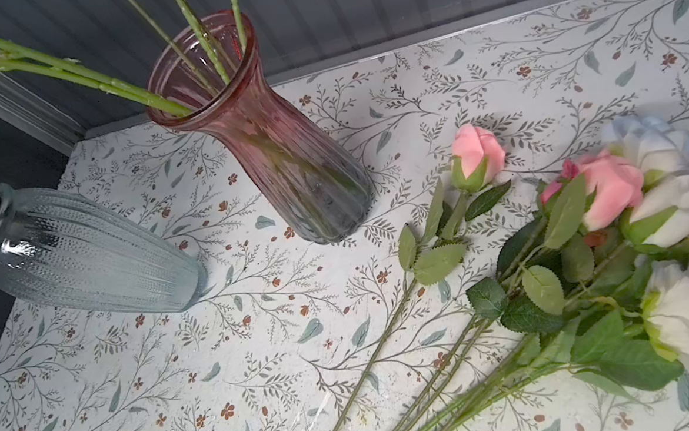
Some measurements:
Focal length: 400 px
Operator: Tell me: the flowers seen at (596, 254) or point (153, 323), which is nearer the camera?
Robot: The flowers seen at (596, 254).
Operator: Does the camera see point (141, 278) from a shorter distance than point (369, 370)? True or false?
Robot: False
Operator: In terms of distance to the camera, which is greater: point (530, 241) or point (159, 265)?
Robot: The farther one is point (159, 265).
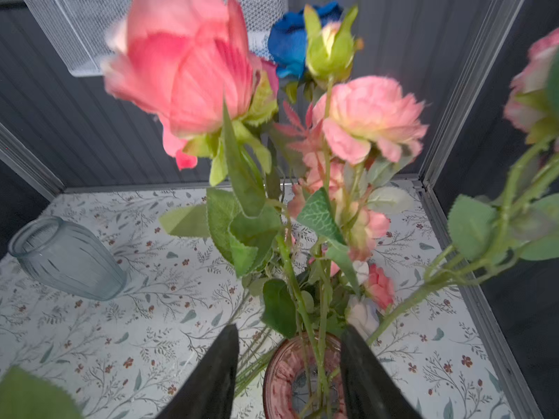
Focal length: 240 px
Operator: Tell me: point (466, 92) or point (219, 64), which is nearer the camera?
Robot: Point (219, 64).
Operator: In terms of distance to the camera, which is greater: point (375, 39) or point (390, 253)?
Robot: The farther one is point (390, 253).
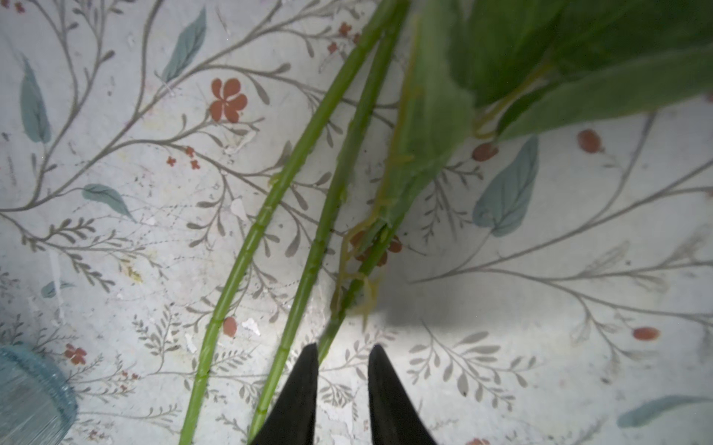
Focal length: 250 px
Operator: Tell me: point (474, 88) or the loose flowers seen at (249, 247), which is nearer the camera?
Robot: Point (474, 88).
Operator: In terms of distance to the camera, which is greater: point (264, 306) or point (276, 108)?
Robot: The farther one is point (264, 306).
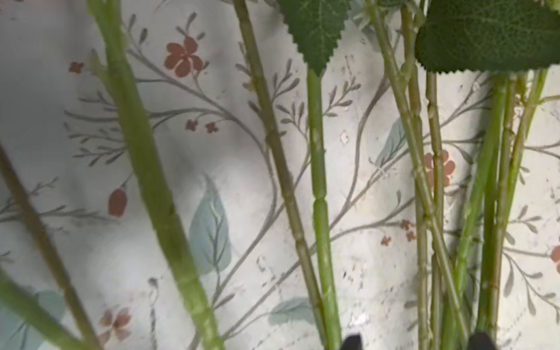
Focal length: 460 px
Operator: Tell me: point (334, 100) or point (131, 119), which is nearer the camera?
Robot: Point (131, 119).
